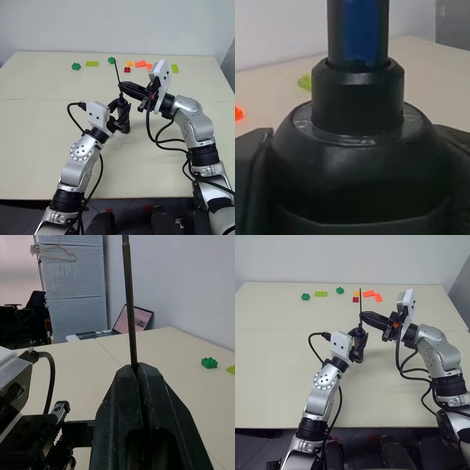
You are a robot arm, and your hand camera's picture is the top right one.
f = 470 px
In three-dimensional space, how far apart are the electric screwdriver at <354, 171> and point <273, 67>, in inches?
25.4 inches
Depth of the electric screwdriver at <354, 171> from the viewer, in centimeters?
7.6 centimeters
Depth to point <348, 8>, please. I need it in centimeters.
7.6 centimeters
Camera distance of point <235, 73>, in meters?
0.685 meters
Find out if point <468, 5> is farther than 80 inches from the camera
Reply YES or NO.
NO
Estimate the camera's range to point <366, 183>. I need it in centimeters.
7.6 centimeters
